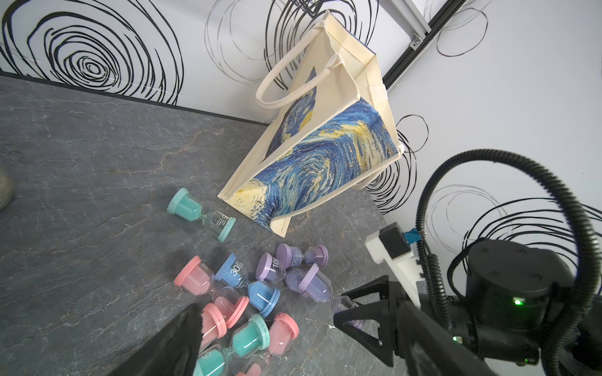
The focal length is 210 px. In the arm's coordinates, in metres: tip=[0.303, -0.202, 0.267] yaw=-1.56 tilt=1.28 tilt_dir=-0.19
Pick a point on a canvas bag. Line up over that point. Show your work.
Canvas bag: at (329, 143)
Going straight down, the gripper lands at: (180, 365)
Error right in the picture ~ 0.095 m
Error up in the picture ~ 0.257 m
Picture right, in the arm's axes = (cos(yaw), sin(yaw)) = (cos(-1.56), sin(-1.56)) = (0.011, -1.000)
Picture up, in the arm's axes = (-sin(yaw), cos(yaw)) = (1.000, 0.011)
Move = error right * picture right + error up * picture up = 0.095 * (0.011, -1.000) + 0.257 * (1.000, 0.011) = (0.258, -0.092) m
Target = tip + move = (0.303, -0.202) + (0.258, -0.092) = (0.561, -0.294) m
Distance to move = sqrt(0.258**2 + (-0.092)**2) = 0.274 m
Lined up already (within 0.02 m)? 0.274 >= 0.02, so no
